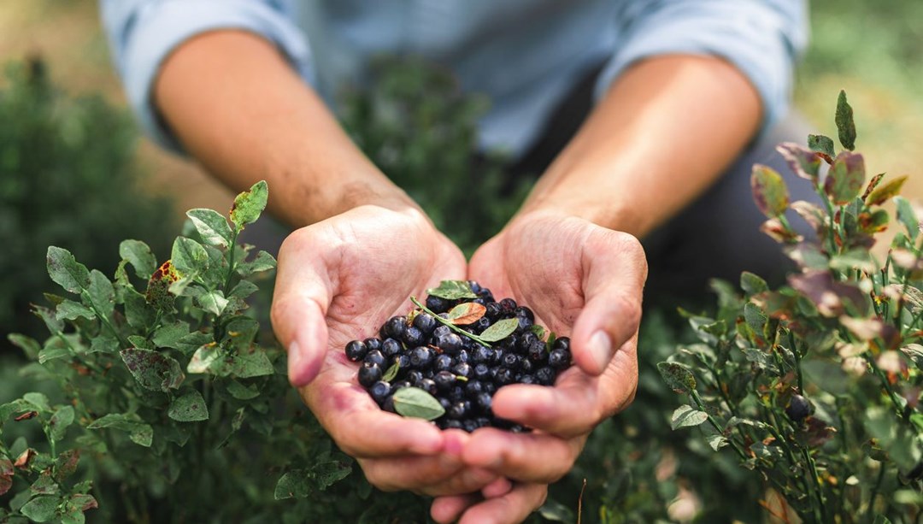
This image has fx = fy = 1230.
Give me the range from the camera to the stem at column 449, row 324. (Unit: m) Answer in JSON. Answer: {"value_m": 0.646}
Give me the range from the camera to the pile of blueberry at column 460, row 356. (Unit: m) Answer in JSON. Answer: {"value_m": 0.642}
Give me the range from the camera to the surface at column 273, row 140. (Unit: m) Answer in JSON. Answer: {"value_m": 0.828}
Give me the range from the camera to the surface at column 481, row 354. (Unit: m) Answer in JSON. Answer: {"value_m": 0.641}
